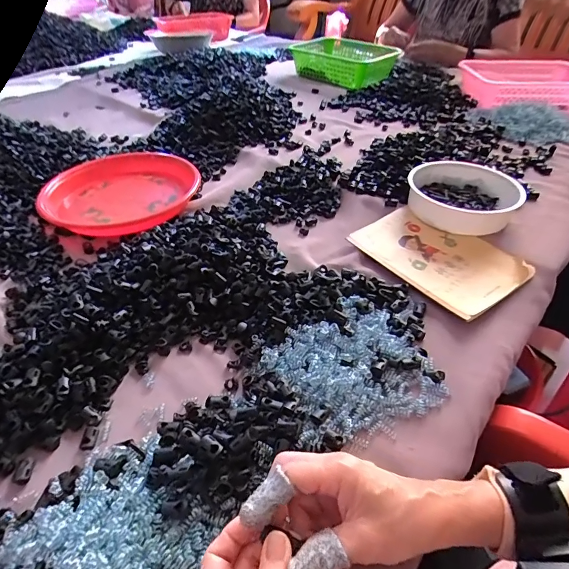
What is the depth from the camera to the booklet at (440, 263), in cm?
52.8
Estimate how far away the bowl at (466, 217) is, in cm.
59.8
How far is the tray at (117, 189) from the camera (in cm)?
64.8
